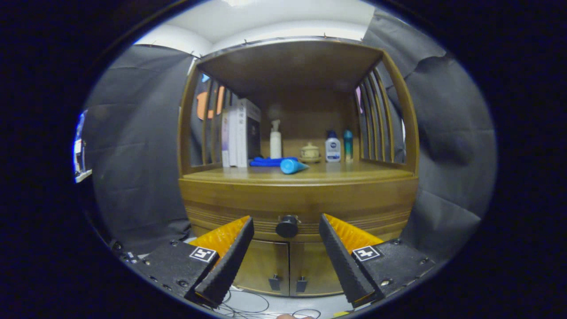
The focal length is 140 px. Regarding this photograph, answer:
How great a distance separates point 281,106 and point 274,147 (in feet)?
0.681

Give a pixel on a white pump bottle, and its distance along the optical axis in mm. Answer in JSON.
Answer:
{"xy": [275, 139], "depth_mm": 547}

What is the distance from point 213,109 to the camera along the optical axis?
16.29 inches

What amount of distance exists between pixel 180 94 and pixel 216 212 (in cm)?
135.7

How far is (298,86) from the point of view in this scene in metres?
0.515

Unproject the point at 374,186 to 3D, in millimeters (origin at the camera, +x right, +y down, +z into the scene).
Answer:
(157, 52, 220)

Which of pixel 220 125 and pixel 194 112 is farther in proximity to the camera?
pixel 194 112

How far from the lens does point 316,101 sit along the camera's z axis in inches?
21.56

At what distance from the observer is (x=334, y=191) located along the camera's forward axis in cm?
23.1

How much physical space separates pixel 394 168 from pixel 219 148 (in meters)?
0.548

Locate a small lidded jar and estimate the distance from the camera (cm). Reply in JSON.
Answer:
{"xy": [309, 151], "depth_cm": 51.1}

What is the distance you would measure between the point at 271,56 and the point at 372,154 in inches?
19.14

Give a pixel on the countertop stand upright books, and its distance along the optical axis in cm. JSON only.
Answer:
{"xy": [242, 133], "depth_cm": 45.1}

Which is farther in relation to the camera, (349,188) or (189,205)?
(189,205)

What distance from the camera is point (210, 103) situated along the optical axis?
408 mm

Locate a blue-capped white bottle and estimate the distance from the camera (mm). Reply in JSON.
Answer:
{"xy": [332, 147], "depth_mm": 523}

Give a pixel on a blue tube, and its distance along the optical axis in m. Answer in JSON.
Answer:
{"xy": [293, 166], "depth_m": 0.293}

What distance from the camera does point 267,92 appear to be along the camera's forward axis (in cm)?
56.9

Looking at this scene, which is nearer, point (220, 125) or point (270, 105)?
point (220, 125)

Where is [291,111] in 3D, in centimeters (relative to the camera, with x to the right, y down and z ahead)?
(1.8, -23.8, 56.8)

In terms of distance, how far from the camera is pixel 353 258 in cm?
6.3

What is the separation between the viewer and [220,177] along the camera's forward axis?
277 millimetres
